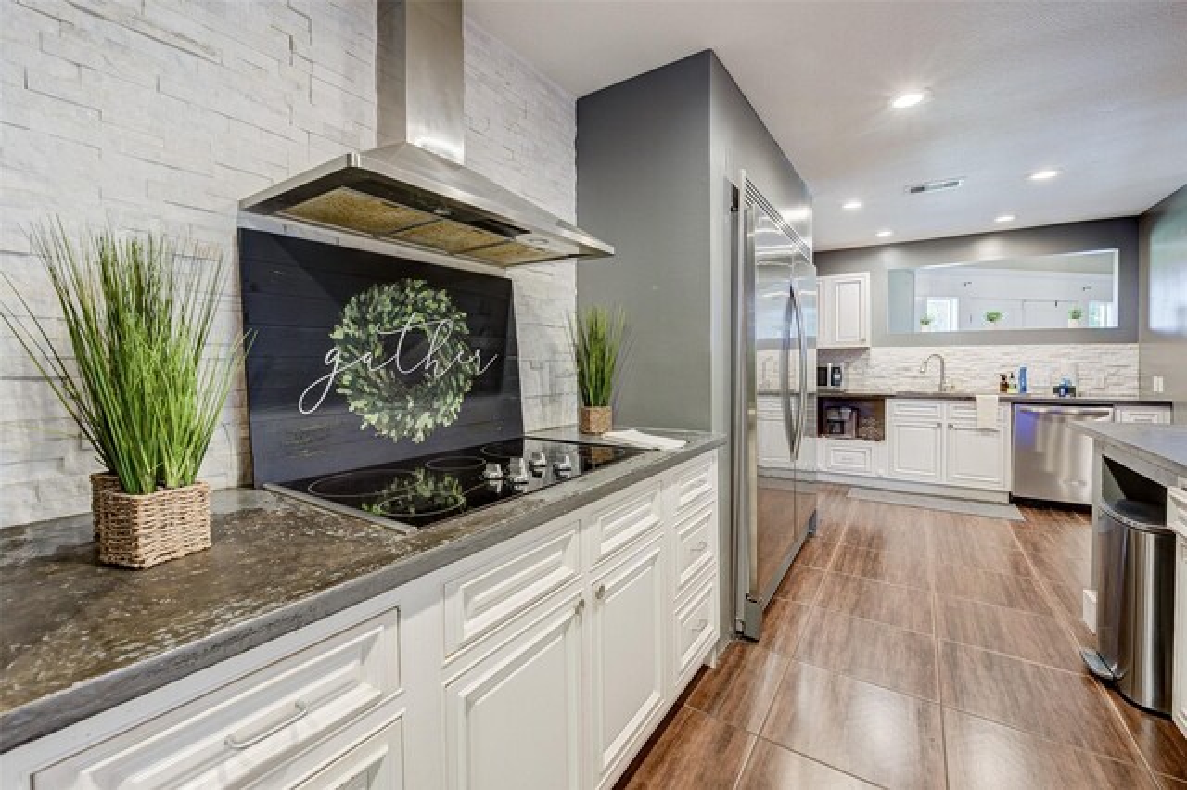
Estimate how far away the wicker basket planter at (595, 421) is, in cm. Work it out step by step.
Edges: (578, 420), (612, 420)
Physical size ≈ 14.2 cm
Apparent size = 612 - 578 = 34 px
Focal length ≈ 520 px
Distance = focal length · physical size / apparent size = 520 · 14.2 / 34 = 217.2 cm
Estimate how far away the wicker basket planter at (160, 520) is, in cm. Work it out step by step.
Edges: (96, 525), (211, 525)
Physical size ≈ 17.7 cm
Apparent size = 211 - 96 = 115 px
Distance = focal length · physical size / apparent size = 520 · 17.7 / 115 = 80.0 cm
